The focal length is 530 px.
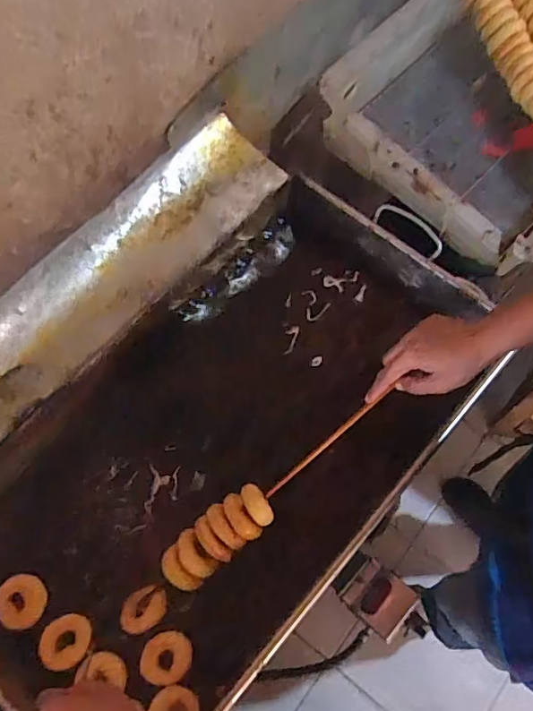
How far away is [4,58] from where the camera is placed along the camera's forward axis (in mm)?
620

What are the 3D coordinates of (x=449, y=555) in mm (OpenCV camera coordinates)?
(539, 592, 1461)

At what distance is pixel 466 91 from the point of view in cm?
110.3

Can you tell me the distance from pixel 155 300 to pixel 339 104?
0.522 m

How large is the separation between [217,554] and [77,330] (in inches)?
15.72

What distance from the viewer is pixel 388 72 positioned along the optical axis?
1.060m

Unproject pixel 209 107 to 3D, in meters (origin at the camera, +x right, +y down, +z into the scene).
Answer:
(-0.088, -0.394, 0.907)

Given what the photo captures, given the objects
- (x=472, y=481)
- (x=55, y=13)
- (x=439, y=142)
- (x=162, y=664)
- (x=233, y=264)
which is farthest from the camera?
(x=472, y=481)

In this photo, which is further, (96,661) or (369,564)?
(369,564)

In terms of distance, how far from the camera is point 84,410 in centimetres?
87.6

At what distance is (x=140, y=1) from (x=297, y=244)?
44.1 cm

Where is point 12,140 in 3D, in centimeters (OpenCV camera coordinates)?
(-29.5, -24.9, 68.1)

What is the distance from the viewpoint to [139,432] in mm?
902

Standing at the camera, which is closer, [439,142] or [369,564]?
[369,564]

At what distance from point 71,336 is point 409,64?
0.835 metres

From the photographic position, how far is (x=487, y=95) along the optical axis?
1.100 m

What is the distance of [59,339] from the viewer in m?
0.835

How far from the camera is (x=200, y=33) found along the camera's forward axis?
83.5 cm

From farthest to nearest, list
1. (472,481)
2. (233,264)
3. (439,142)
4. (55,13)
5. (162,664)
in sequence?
(472,481) > (439,142) > (233,264) > (162,664) > (55,13)

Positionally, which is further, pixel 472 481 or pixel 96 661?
pixel 472 481

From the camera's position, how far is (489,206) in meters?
1.023

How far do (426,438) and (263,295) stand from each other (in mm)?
402

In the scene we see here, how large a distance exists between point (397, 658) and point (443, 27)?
5.009 ft
